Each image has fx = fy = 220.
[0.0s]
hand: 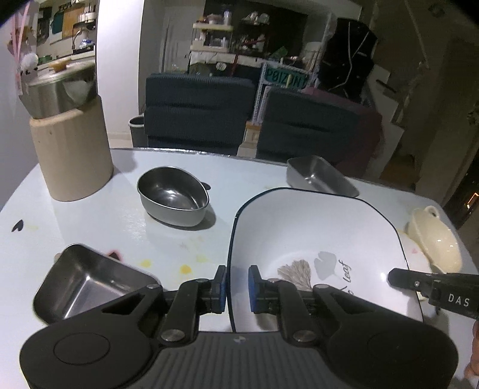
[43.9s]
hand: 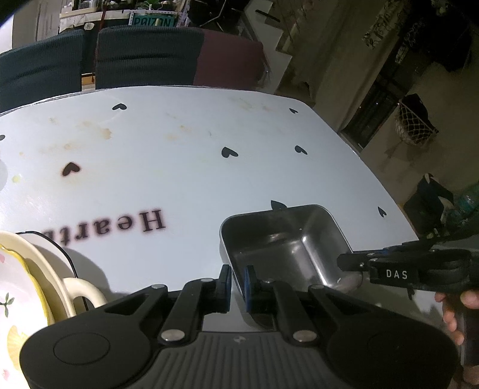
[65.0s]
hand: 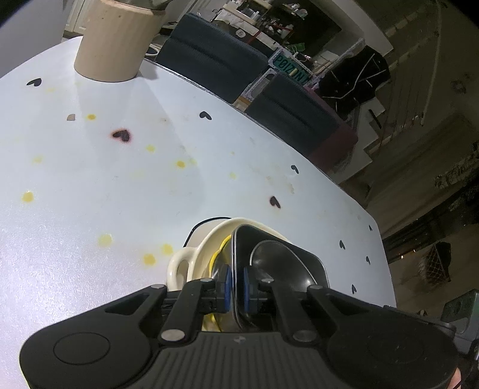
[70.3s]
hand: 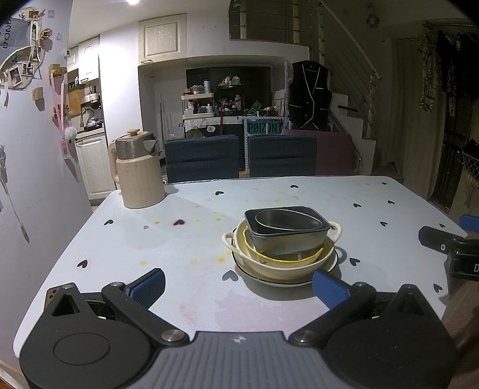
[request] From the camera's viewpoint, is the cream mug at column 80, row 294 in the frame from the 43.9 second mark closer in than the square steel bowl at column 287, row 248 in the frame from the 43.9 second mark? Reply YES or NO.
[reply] YES.
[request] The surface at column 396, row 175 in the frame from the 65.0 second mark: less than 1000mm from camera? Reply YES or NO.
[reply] NO.
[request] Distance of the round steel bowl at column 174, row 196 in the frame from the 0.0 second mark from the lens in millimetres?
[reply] 353
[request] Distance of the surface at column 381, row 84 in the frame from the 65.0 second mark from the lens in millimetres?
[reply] 1349
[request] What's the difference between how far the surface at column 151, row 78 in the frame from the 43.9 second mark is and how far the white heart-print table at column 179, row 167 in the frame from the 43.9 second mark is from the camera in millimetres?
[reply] 344
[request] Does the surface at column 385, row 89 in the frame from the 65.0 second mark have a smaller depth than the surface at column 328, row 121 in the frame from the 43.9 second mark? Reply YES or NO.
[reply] YES.
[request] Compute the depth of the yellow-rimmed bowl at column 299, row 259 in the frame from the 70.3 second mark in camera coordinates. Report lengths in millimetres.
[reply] 352
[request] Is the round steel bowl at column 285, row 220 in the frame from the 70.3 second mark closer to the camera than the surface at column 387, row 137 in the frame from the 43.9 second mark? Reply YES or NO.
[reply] YES.
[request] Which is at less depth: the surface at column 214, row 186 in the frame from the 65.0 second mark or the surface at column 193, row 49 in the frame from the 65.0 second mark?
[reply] surface at column 214, row 186 in the frame from the 65.0 second mark
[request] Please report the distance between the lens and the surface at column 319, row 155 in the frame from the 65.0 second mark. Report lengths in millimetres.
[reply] 1885
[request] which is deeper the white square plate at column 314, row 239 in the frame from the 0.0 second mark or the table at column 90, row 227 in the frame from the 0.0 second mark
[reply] table
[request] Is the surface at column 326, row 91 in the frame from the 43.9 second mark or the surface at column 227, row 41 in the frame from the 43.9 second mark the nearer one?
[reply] surface at column 227, row 41 in the frame from the 43.9 second mark
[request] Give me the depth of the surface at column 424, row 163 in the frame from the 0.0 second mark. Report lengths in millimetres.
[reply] 1898
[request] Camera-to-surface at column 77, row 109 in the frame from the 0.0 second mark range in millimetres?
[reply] 232
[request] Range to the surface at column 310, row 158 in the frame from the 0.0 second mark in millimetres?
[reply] 446
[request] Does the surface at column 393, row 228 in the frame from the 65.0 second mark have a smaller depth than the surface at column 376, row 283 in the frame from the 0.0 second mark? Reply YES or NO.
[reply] NO.
